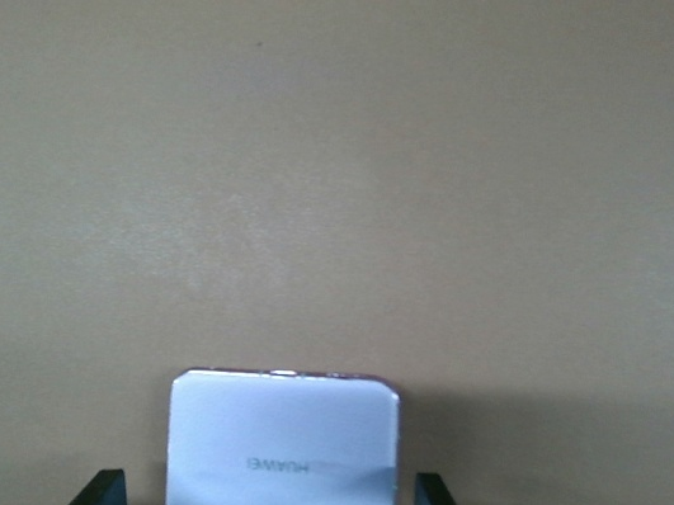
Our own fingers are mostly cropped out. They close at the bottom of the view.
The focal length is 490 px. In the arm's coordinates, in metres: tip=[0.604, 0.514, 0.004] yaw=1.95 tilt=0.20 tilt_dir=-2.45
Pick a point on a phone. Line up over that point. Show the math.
Phone: at (283, 456)
Going straight down, the gripper lands at: (275, 485)
Gap right in the image ≈ 0.005 m
Gap up in the image ≈ 0.012 m
Image right, in the arm's axes = (cos(yaw), sin(yaw)) = (cos(1.95), sin(1.95)) = (-0.370, 0.929)
Image up, in the arm's axes = (-sin(yaw), cos(yaw)) = (-0.929, -0.370)
Move = gap right × image right + gap up × image up = 0.005 × (-0.370, 0.929) + 0.012 × (-0.929, -0.370) = (-0.013, 0.000) m
Target = tip + move = (0.604, 0.514) + (-0.013, 0.000) = (0.591, 0.514) m
Length of the move = √((-0.013)² + 0.000²) = 0.013 m
Lined up to begin with (within 0.02 m)? 0.013 < 0.02, so yes
